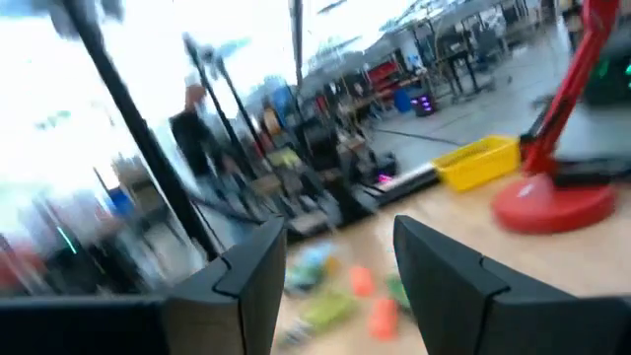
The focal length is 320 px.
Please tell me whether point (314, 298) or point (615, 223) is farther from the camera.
Point (314, 298) sits farther back.
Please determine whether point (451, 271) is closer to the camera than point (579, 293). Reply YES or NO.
YES
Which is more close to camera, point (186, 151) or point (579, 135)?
That's point (186, 151).
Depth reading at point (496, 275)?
6.5 centimetres from the camera.
